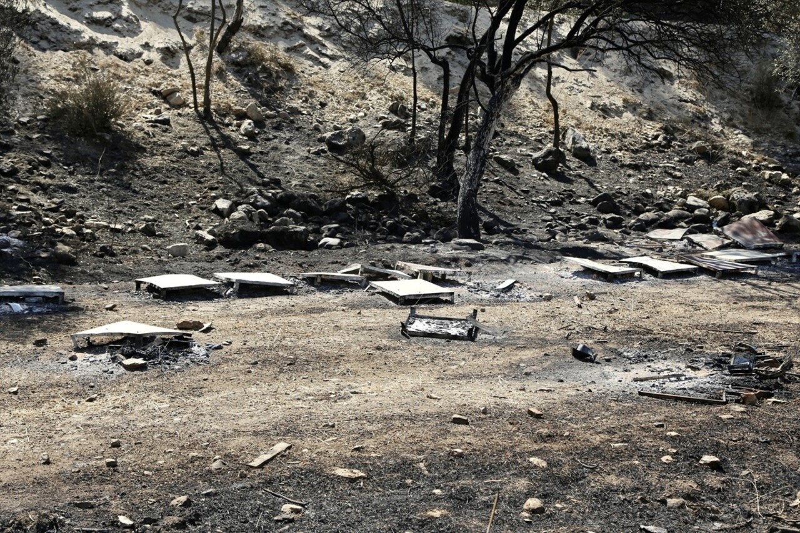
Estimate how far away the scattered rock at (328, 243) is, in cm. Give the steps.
Edges: (318, 243), (342, 244)
True size ≈ 32.5 cm
Apparent size = sqrt((342 - 318)^2 + (244 - 243)^2) = 24 px
Focal length ≈ 890 px
Depth = focal length * true size / apparent size = 890 * 32.5 / 24 = 1205.2 cm
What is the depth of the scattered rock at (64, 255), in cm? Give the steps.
Edges: (52, 255), (76, 255)
True size ≈ 27.1 cm
Apparent size = 76 - 52 = 24 px
Depth = focal length * true size / apparent size = 890 * 27.1 / 24 = 1005.0 cm
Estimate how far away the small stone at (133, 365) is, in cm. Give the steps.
Edges: (120, 364), (147, 364)
True size ≈ 18.4 cm
Apparent size = 147 - 120 = 27 px
Depth = focal length * true size / apparent size = 890 * 18.4 / 27 = 606.5 cm
